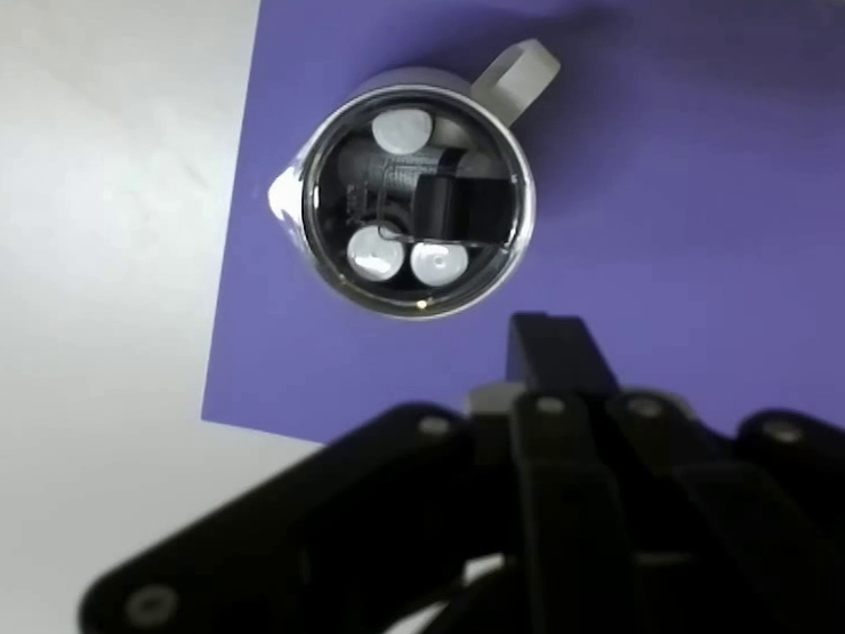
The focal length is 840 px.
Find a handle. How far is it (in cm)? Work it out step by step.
Position in the image: (520, 74)
Opposite edges: (488, 107), (544, 48)
Span in pixels = √((544 - 488)² + (107 - 48)²) = 81 px
Actual span ≈ 2.9 cm
Depth = focal length · actual span / span in pixels = 840 · 2.9 / 81 = 30.1 cm
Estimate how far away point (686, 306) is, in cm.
40.7
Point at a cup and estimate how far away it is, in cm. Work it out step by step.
Position in the image: (322, 202)
Opposite edges: (329, 285), (556, 58)
Span in pixels = √((556 - 329)² + (285 - 58)²) = 321 px
Actual span ≈ 11.4 cm
Depth = focal length · actual span / span in pixels = 840 · 11.4 / 321 = 29.8 cm
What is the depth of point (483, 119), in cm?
28.2
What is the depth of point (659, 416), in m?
0.125
